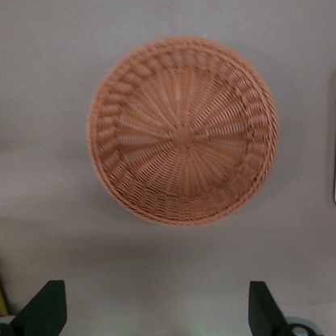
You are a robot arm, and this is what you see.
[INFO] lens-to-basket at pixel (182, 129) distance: 20.2 in
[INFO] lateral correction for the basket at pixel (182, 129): right: 0.5 in
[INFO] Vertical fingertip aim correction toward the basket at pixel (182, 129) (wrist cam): up
